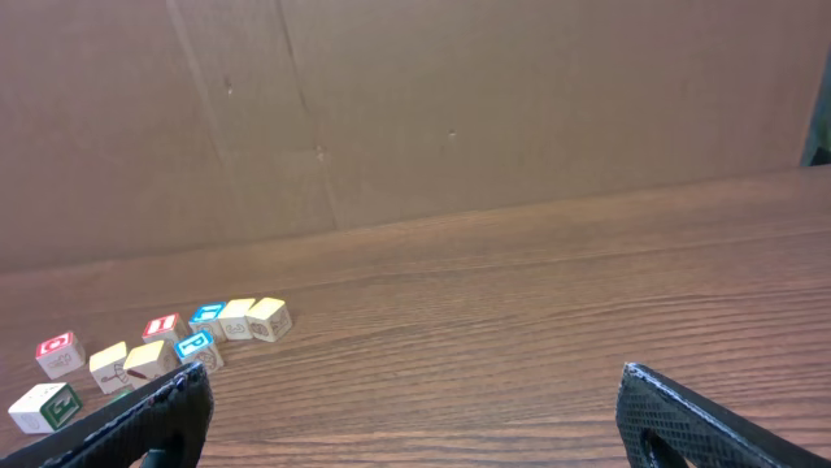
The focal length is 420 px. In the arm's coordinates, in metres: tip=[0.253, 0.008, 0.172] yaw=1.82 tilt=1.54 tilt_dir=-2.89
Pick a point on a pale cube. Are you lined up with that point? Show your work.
Pale cube: at (231, 316)
Spot straight below the gripper: below the image
Offset right in the image ≈ -0.211 m
Offset up in the image ≈ 0.270 m
Image right, in the arm's axes = (cos(yaw), sin(yaw)) = (cos(1.82), sin(1.82)) = (-0.247, 0.969)
Image up, in the arm's axes = (-sin(yaw), cos(yaw)) = (-0.969, -0.247)
Move = offset right × image right + offset up × image up = -0.211 × (-0.247, 0.969) + 0.270 × (-0.969, -0.247) = (-0.210, -0.271) m
Target = tip + move = (0.253, 0.008) + (-0.210, -0.271) = (0.043, -0.263) m
Distance to move = √((-0.210)² + (-0.271)²) = 0.343 m
Lined up (within 0.02 m)? 0.343 ≥ 0.02, so no
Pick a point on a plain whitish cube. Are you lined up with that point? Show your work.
Plain whitish cube: at (198, 346)
Spot straight below the gripper: below the image
Offset right in the image ≈ -0.228 m
Offset up in the image ≈ 0.228 m
Image right, in the arm's axes = (cos(yaw), sin(yaw)) = (cos(1.82), sin(1.82)) = (-0.247, 0.969)
Image up, in the arm's axes = (-sin(yaw), cos(yaw)) = (-0.969, -0.247)
Move = offset right × image right + offset up × image up = -0.228 × (-0.247, 0.969) + 0.228 × (-0.969, -0.247) = (-0.165, -0.277) m
Target = tip + move = (0.253, 0.008) + (-0.165, -0.277) = (0.088, -0.269) m
Distance to move = √((-0.165)² + (-0.277)²) = 0.322 m
Lined up (within 0.02 m)? 0.322 ≥ 0.02, so no
